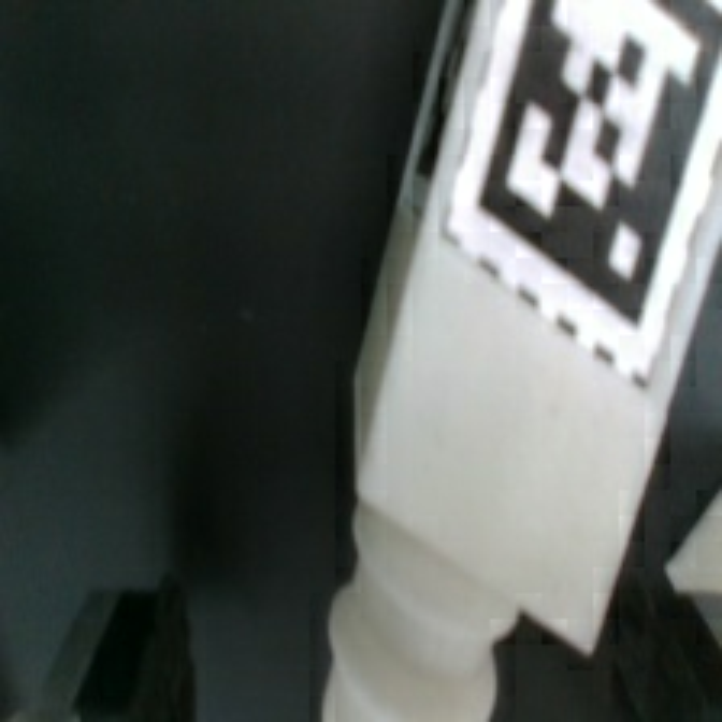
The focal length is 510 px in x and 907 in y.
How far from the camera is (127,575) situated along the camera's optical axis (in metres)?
0.090

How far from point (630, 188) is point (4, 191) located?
0.089 m

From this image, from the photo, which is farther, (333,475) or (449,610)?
(333,475)

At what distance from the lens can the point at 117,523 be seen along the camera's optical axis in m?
0.089

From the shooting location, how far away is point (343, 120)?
0.081m

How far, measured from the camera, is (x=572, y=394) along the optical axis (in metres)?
0.057

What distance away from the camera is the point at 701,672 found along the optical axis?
6.8 centimetres

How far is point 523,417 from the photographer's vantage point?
5.7 cm

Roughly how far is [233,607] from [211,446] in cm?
1.7

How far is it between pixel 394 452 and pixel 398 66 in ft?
0.129

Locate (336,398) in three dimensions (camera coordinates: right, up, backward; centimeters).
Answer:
(-0.5, -0.4, -8.7)

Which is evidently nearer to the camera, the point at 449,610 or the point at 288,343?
the point at 449,610

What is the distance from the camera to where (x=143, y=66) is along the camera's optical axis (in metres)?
0.079

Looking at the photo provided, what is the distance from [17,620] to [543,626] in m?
0.094

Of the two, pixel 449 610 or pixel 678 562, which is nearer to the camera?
pixel 449 610

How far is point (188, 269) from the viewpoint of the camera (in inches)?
3.28

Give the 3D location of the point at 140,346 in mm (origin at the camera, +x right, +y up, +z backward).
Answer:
(-37, 1, -85)

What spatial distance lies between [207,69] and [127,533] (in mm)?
47

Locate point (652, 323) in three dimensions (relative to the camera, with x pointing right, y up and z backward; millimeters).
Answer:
(32, 2, -57)

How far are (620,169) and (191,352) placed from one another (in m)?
0.065

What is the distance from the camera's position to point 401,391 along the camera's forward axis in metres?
0.057
